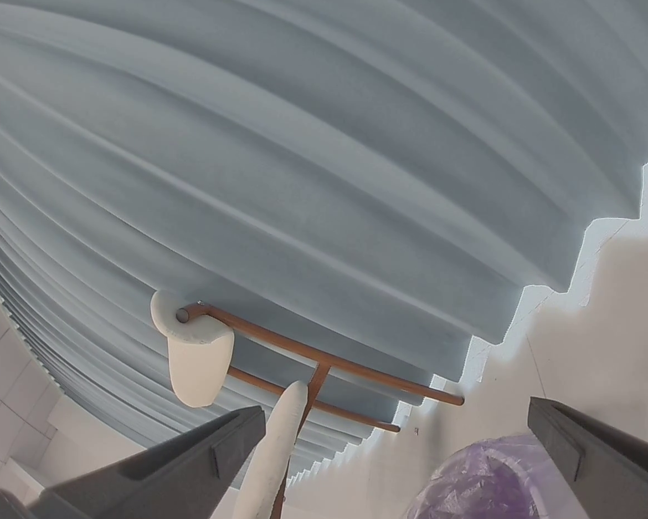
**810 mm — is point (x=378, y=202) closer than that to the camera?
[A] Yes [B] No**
A

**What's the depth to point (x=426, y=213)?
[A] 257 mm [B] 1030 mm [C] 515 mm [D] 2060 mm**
C

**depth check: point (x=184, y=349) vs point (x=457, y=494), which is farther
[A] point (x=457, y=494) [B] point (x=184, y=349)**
B

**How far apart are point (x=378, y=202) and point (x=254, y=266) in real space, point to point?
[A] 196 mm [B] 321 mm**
B

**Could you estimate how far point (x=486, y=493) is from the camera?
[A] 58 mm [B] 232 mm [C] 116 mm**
B

